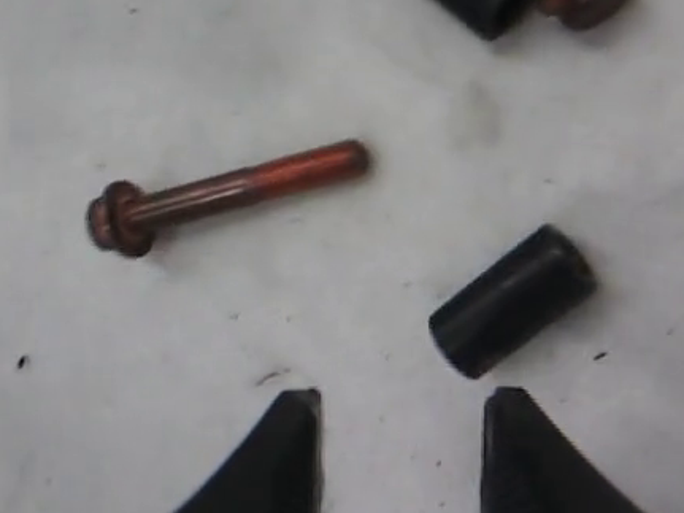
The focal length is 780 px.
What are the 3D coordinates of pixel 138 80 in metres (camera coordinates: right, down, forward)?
(-0.055, -0.048, 0.215)

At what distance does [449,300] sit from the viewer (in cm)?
17.4

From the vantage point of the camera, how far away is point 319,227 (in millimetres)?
195

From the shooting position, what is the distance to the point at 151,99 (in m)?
0.21

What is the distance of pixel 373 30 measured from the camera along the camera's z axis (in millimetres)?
187

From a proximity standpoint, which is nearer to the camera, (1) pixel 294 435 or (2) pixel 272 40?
(1) pixel 294 435

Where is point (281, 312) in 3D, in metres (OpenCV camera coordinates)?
(-0.015, 0.014, 0.201)

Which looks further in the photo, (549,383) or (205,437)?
(205,437)

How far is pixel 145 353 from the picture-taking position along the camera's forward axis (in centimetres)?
21.9

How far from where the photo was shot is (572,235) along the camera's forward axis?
17.0 cm

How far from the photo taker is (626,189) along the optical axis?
0.542 feet

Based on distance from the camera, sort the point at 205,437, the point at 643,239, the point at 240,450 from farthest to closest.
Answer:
1. the point at 205,437
2. the point at 643,239
3. the point at 240,450

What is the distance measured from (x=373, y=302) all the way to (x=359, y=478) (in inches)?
1.73

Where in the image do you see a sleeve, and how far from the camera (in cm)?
[513,299], 16.0 cm

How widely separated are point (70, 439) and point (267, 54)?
0.402ft

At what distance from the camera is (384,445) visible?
192 mm

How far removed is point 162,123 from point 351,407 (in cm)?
9.1

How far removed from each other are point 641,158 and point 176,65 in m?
0.12
